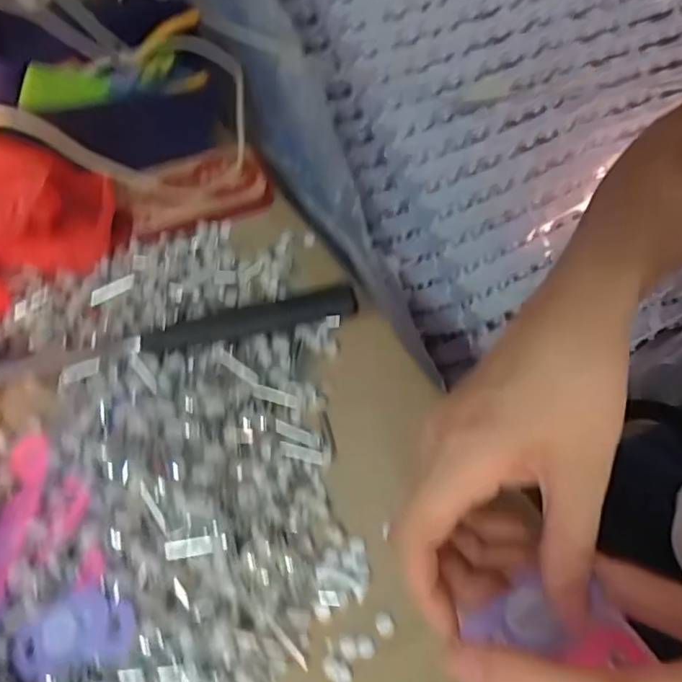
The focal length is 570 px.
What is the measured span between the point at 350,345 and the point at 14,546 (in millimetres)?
205

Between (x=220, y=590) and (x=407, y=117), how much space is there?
20.38 inches

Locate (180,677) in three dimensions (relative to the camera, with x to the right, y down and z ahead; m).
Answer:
(-0.067, 0.141, 0.236)

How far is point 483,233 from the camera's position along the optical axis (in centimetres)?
63.3

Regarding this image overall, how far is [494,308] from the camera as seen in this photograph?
2.010 feet

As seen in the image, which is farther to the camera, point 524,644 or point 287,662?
point 287,662

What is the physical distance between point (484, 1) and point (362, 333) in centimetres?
53.8

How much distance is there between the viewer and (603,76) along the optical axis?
714mm

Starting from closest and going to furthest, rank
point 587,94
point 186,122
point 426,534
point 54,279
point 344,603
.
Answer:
1. point 426,534
2. point 344,603
3. point 54,279
4. point 186,122
5. point 587,94

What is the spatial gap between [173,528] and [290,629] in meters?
0.071

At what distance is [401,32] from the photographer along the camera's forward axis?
2.135 feet

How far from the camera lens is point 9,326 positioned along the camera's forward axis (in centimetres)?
36.6

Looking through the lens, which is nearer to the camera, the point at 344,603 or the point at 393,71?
the point at 344,603

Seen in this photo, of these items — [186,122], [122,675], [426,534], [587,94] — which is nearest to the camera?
[426,534]

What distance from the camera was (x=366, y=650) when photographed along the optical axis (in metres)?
0.255

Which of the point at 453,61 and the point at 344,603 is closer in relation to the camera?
the point at 344,603

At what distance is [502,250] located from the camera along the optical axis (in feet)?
2.087

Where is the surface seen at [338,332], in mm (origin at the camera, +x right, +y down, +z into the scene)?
(-2, -5, 348)

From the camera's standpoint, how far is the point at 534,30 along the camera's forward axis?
0.699 metres

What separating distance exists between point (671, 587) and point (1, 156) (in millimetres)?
393

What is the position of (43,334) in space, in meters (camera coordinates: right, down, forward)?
(-0.194, -0.004, 0.369)

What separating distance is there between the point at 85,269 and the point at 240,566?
0.238m

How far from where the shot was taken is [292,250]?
39.7 cm
